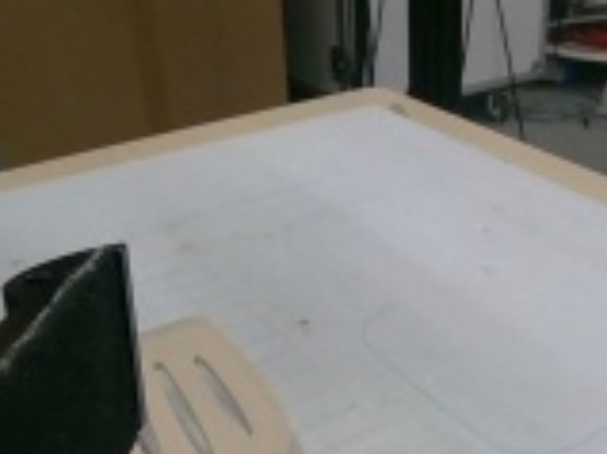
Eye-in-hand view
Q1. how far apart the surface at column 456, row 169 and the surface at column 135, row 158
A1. 273 mm.

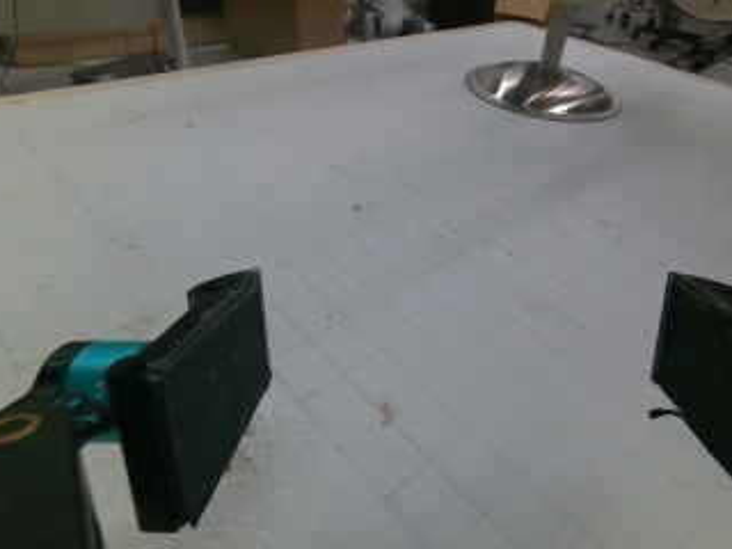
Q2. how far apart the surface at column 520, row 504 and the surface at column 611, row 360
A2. 82 mm.

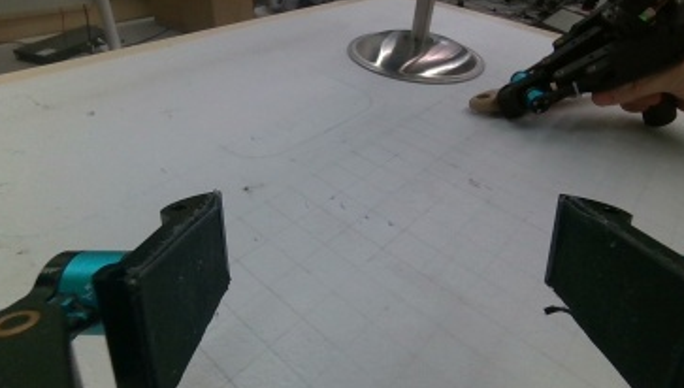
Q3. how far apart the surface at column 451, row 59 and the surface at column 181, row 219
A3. 403 mm.

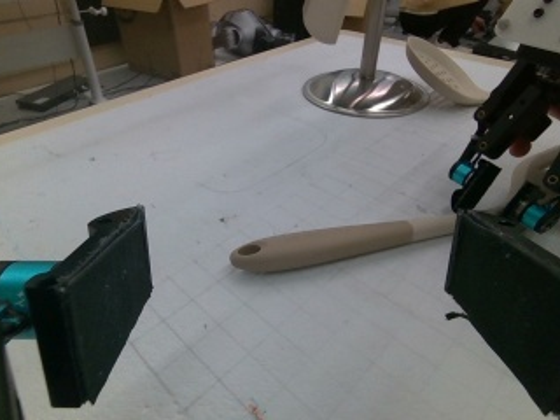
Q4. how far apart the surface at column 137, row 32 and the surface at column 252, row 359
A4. 2439 mm.

